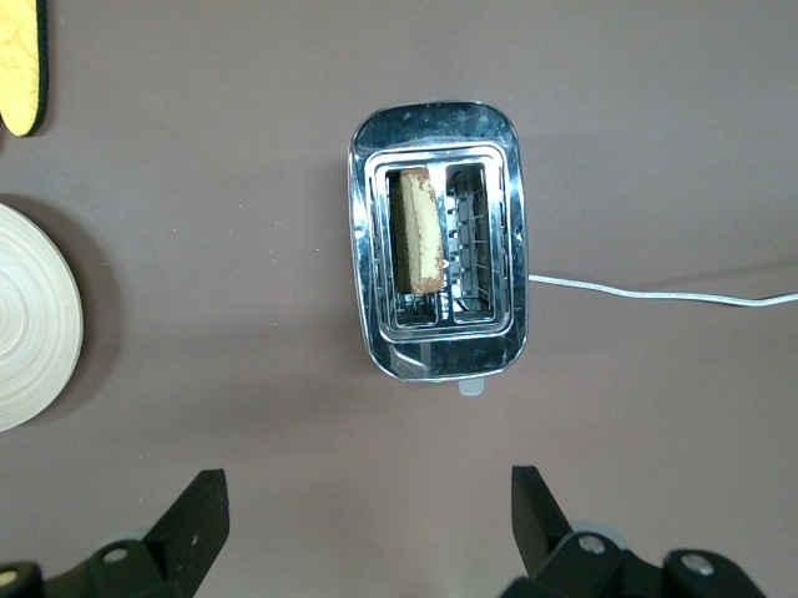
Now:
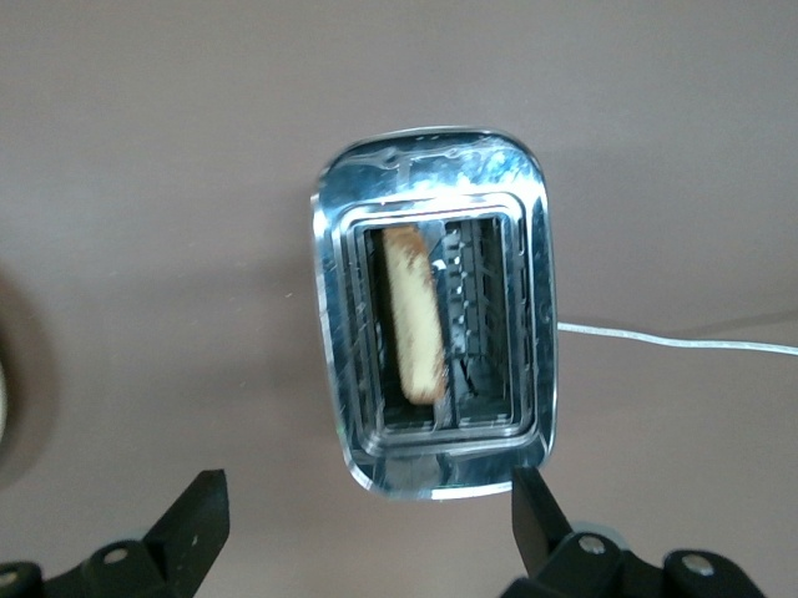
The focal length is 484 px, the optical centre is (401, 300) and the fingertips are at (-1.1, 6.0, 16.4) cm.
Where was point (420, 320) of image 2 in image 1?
[426, 223]
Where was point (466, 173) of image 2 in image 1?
[461, 130]
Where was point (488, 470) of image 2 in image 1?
[475, 358]
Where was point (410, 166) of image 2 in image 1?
[421, 125]
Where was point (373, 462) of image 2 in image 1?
[390, 348]
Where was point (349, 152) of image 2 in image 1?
[376, 115]
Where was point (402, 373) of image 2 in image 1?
[412, 273]
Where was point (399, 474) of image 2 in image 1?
[409, 358]
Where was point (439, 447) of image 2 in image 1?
[439, 336]
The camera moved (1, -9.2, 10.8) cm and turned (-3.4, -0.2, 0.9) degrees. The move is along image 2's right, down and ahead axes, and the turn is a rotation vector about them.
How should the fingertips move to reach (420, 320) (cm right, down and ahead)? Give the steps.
Match in image 1: (426, 223)
Lens distortion: small
Corrected for the turn = (426, 223) rotated by (3.4, 0.2, -0.9) degrees = (427, 193)
Disparity in y = 193 − 320 = -127 px
Pixels from centre = 193 − 300 = -107 px
Depth = (focal length × move down − pixels from centre × move ahead) ÷ disparity = (484 × (-9.2) − (-107) × 10.8) ÷ (-127) = (-4452.8 − (-1155.6)) ÷ (-127) = -3297.2 ÷ (-127) = 26.0 cm
Right of the camera = (x − centre x) × depth ÷ focal length = (420 − 401) × 26.0 ÷ 484 = 1.0 cm
Down from the camera = (y − centre y) × depth ÷ focal length = (320 − 300) × 26.0 ÷ 484 = 1.1 cm
From the fingertips = (right, down, depth) − fingertips = (1.0, 1.1, 26.0) − (-1.1, 6.0, 16.4) = (2.1, -4.9, 9.6) cm
Between the fingers? no
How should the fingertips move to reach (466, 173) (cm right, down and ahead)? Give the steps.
Match in image 1: (461, 130)
Lens distortion: small
Corrected for the turn = (461, 130) rotated by (3.4, 0.2, -0.9) degrees = (461, 96)
Disparity in y = 96 − 173 = -77 px
Pixels from centre = 96 − 300 = -204 px
Depth = (focal length × move down − pixels from centre × move ahead) ÷ disparity = (484 × (-9.2) − (-204) × 10.8) ÷ (-77) = (-4452.8 − (-2203.2)) ÷ (-77) = -2249.6 ÷ (-77) = 29.2 cm
Right of the camera = (x − centre x) × depth ÷ focal length = (466 − 401) × 29.2 ÷ 484 = 3.9 cm
Down from the camera = (y − centre y) × depth ÷ focal length = (173 − 300) × 29.2 ÷ 484 = -7.7 cm
From the fingertips = (right, down, depth) − fingertips = (3.9, -7.7, 29.2) − (-1.1, 6.0, 16.4) = (5.0, -13.7, 12.8) cm
Between the fingers? no
